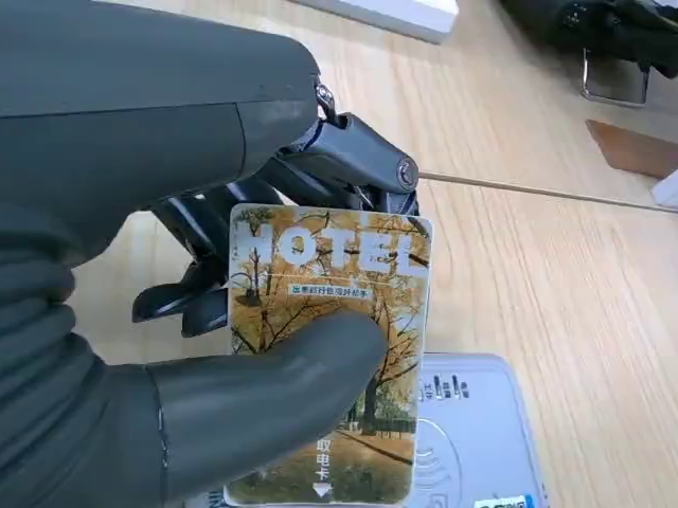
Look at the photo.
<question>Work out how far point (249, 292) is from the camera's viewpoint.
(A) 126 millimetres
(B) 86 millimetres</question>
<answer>A</answer>
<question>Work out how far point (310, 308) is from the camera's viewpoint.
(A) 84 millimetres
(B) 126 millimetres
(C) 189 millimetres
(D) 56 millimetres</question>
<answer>B</answer>
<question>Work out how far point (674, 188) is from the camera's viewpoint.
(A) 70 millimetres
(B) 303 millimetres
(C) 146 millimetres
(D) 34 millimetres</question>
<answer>B</answer>
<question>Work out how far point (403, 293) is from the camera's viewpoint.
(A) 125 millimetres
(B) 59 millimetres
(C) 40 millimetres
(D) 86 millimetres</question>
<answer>A</answer>
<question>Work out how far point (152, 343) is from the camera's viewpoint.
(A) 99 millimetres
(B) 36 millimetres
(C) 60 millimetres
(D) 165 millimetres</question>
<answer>D</answer>
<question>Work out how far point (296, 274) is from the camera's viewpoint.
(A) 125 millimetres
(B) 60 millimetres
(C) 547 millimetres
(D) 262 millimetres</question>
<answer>A</answer>
